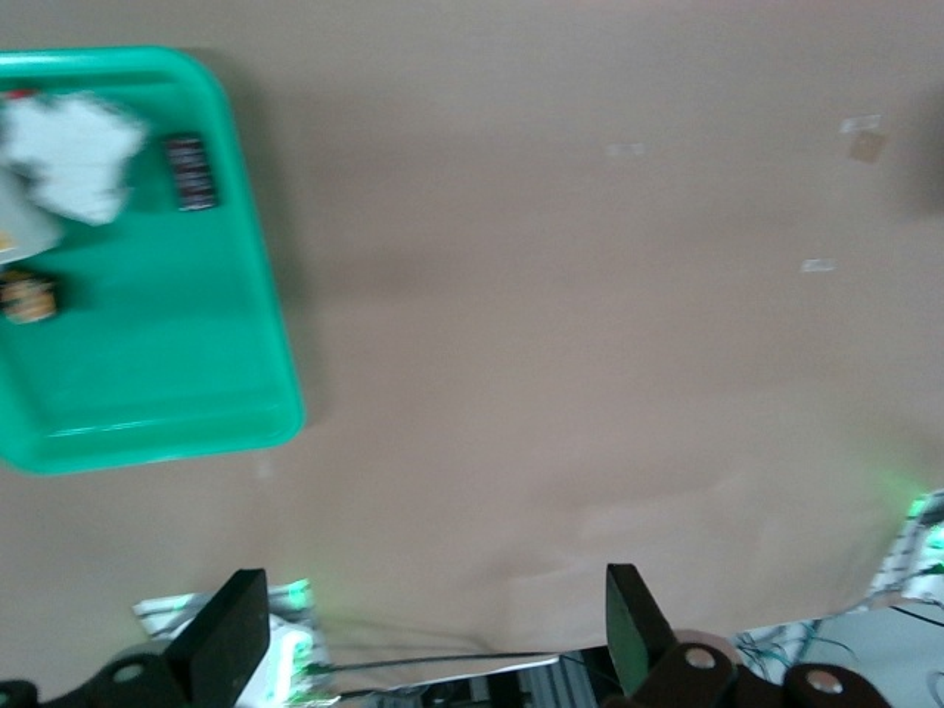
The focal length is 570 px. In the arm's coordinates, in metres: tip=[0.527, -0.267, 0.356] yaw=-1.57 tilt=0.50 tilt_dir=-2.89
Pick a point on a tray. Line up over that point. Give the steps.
Tray: at (162, 362)
Spot straight below the gripper: (401, 202)
Gap right in the picture ≈ -0.222 m
Gap up in the picture ≈ -0.128 m
Picture right, in the arm's axes = (cos(yaw), sin(yaw)) = (cos(-1.57), sin(-1.57)) = (0.001, -1.000)
Picture up, in the arm's axes = (-sin(yaw), cos(yaw)) = (1.000, 0.001)
Move = gap right · picture right + gap up · picture up = -0.222 · (0.001, -1.000) + (-0.128) · (1.000, 0.001) = (-0.128, 0.222) m
New position = tip + move = (0.527, -0.267) + (-0.128, 0.222) = (0.399, -0.045) m
Distance to move = √((-0.128)² + 0.222²) = 0.256 m
Lined up already (within 0.02 m)? 0.256 ≥ 0.02, so no
